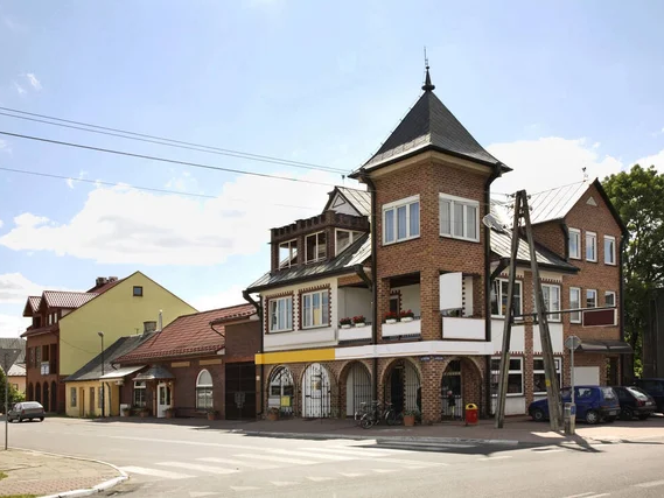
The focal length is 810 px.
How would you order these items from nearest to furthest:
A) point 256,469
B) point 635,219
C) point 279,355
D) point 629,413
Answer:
point 256,469 < point 629,413 < point 279,355 < point 635,219

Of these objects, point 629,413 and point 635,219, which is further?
point 635,219

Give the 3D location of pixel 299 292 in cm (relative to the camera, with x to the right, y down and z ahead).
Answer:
(-146, 193, 3605)

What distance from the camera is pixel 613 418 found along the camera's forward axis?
1130 inches

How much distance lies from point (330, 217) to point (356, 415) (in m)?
8.90

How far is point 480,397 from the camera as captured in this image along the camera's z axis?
30671 mm

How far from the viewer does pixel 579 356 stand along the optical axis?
36872 millimetres

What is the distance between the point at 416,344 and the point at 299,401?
26.9 feet

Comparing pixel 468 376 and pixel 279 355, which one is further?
pixel 279 355

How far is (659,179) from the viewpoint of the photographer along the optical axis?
47843 mm

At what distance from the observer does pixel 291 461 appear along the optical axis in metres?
17.8

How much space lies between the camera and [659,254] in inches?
1900

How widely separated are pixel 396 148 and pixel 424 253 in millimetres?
4744

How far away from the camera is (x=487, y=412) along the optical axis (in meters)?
30.6

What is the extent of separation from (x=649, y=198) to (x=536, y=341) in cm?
1827

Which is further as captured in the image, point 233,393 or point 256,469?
point 233,393

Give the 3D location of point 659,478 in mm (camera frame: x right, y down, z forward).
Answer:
(5178, 3630, 12799)

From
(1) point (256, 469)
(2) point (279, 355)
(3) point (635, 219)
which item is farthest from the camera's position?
(3) point (635, 219)

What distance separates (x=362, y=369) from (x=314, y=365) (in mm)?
2318

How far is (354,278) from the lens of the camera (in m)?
32.9

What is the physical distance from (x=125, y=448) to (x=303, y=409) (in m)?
13.1

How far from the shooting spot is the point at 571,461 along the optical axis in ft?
52.2

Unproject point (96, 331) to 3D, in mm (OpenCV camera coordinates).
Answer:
(-17616, 6192, 60237)
